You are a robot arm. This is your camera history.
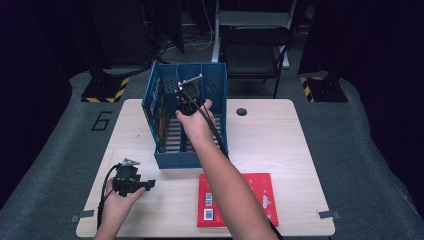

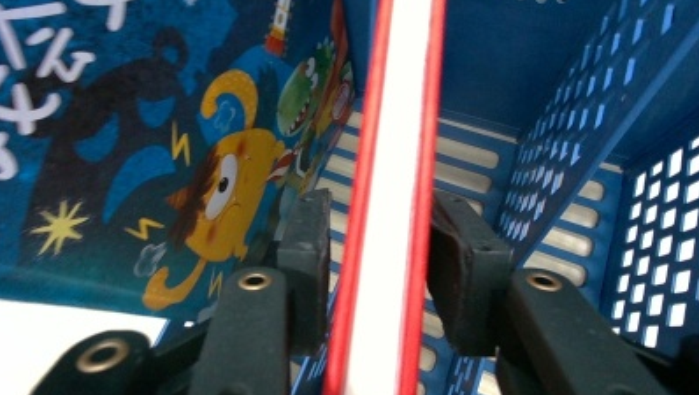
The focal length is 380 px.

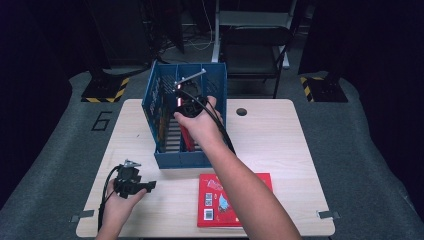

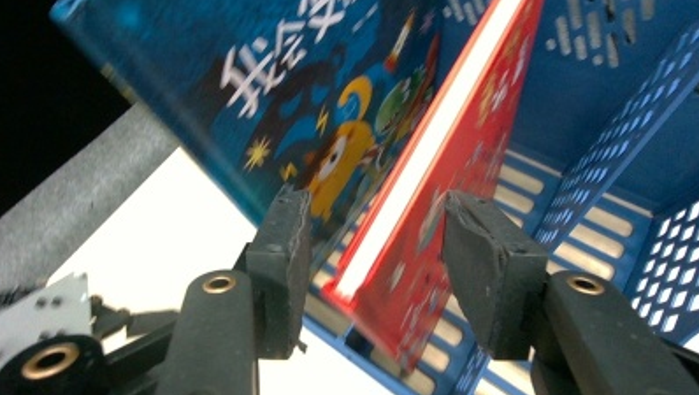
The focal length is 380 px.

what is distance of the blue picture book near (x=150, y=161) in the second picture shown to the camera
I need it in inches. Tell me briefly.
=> 5.7 inches from the camera.
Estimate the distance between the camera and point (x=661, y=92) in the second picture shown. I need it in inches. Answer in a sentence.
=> I'd estimate 8.9 inches.
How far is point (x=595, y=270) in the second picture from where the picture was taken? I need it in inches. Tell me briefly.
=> 11.0 inches.
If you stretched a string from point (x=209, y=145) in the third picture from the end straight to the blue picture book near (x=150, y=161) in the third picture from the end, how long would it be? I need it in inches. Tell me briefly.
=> 1.3 inches or so.
